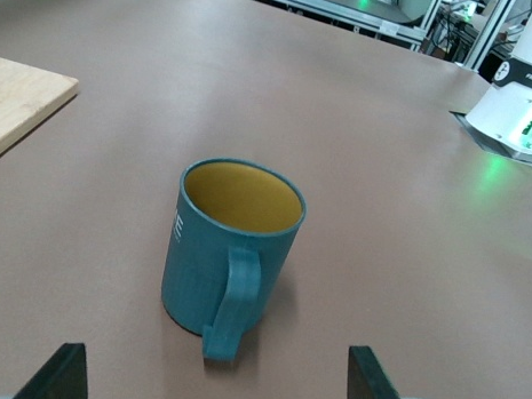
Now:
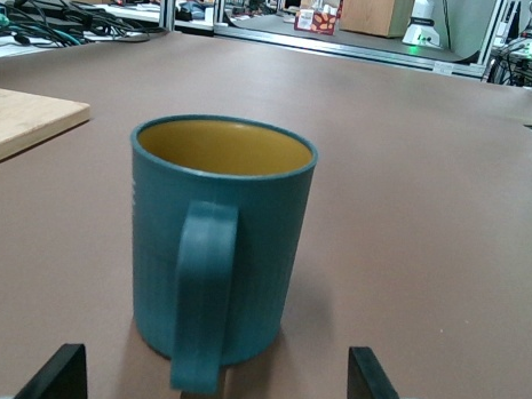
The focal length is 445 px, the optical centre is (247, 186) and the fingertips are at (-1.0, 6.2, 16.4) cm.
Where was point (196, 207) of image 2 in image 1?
[233, 252]
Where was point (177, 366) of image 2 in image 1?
[212, 345]
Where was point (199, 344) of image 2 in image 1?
[228, 333]
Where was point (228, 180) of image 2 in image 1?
[256, 236]
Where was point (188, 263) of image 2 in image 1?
[233, 292]
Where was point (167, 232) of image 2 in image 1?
[208, 261]
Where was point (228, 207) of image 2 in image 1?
[252, 251]
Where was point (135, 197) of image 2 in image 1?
[181, 232]
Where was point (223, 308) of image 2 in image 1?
[247, 314]
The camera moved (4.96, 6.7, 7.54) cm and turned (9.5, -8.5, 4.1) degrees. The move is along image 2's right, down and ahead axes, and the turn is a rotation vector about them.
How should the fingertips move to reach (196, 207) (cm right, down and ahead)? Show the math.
In image 1: (233, 252)
Lens distortion: small
With the camera's turn undone = (233, 252) rotated by (-9.5, 8.5, -4.1) degrees = (308, 329)
Parallax in y = 329 - 207 = 122 px
Pixels from centre = 329 - 186 = 143 px
Depth = (focal length * move down - pixels from centre * move ahead) / parallax = (445 * 6.7 - 143 * 7.54) / 122 = (2981.5 - 1078.22) / 122 = 1903.28 / 122 = 15.6 cm
Right of the camera = (x - centre x) * depth / focal length = (196 - 247) * 15.6 / 445 = -1.8 cm
Down from the camera = (y - centre y) * depth / focal length = (207 - 186) * 15.6 / 445 = 0.7 cm
From the fingertips = (right, down, depth) - fingertips = (-1.8, 0.7, 15.6) - (-1.0, 6.2, 16.4) = (-0.8, -5.5, -0.8) cm
Is that point where the fingertips would close? no
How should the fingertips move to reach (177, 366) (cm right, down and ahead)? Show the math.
In image 1: (212, 345)
Lens distortion: small
With the camera's turn undone = (212, 345) rotated by (-9.5, 8.5, -4.1) degrees = (293, 435)
Parallax in x = 293 - 177 = 116 px
Pixels from centre = 293 - 247 = 46 px
Depth = (focal length * move right - pixels from centre * move ahead) / parallax = (445 * 4.96 - 46 * 7.54) / 116 = (2207.2 - 346.84) / 116 = 1860.36 / 116 = 16.0 cm
Right of the camera = (x - centre x) * depth / focal length = (177 - 247) * 16.0 / 445 = -2.5 cm
Down from the camera = (y - centre y) * depth / focal length = (366 - 186) * 16.0 / 445 = 6.5 cm
From the fingertips = (right, down, depth) - fingertips = (-2.5, 6.5, 16.0) - (-1.0, 6.2, 16.4) = (-1.5, 0.3, -0.4) cm
Is that point where the fingertips would close? yes
